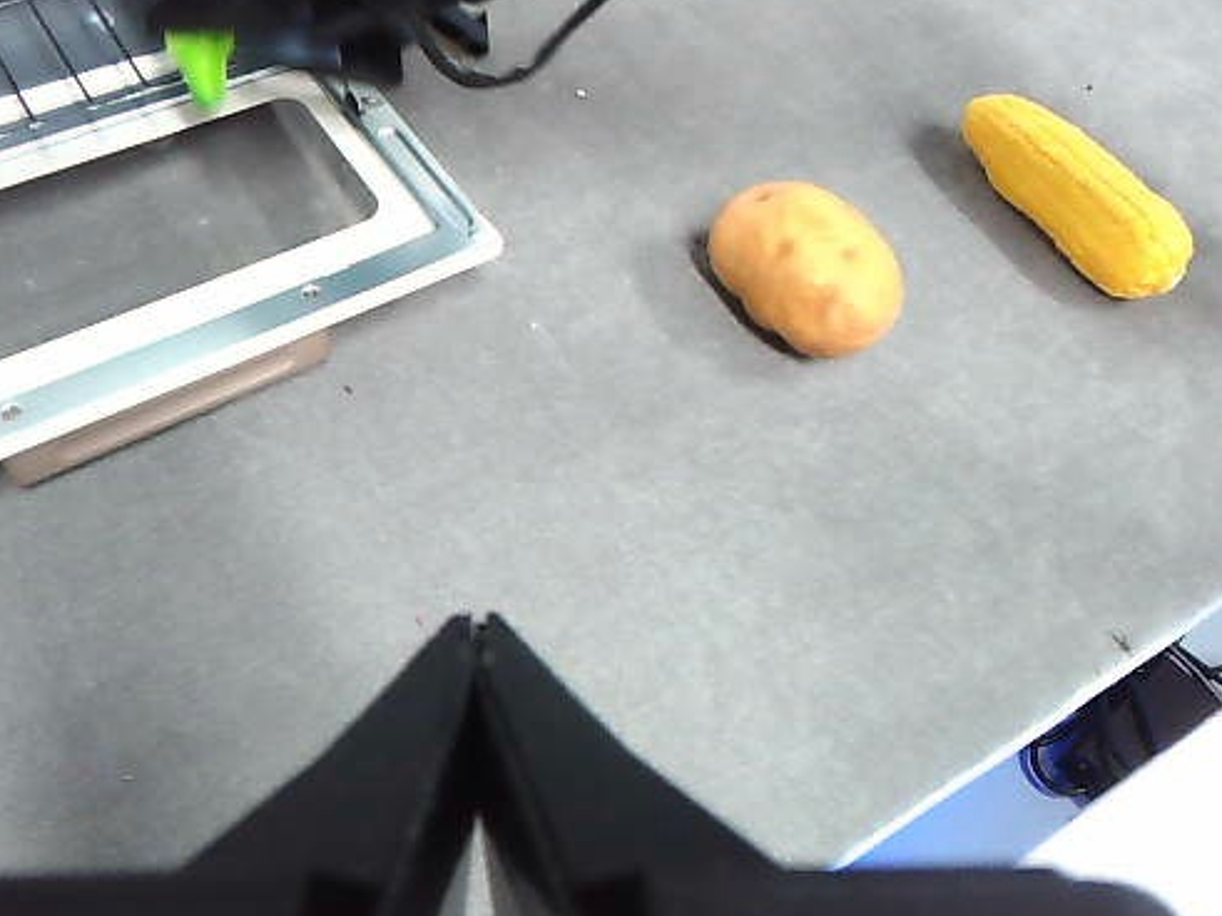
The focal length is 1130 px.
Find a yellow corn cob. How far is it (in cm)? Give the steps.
Location: (1121, 235)
Endpoints: (969, 105), (1177, 282)
Size in the image = sqrt((1177 - 969)**2 + (282 - 105)**2) = 273 px
Real size ~ 13.5 cm
Depth = focal length * real size / size in the image = 1130 * 13.5 / 273 = 55.9 cm
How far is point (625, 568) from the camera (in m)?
0.451
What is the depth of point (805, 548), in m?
0.463
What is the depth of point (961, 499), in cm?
48.3
